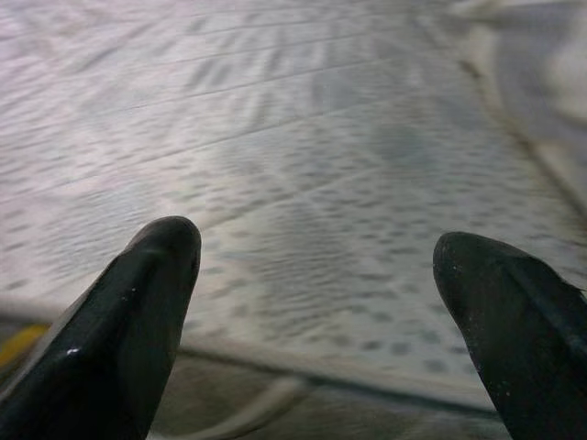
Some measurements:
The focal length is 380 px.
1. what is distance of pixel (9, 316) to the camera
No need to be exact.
21 cm
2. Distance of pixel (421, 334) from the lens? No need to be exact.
22 cm
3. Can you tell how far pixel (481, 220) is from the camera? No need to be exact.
31 cm
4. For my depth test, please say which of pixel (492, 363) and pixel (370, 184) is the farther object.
pixel (370, 184)
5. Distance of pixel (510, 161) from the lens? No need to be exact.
38 cm
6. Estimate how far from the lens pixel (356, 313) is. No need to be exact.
23 cm
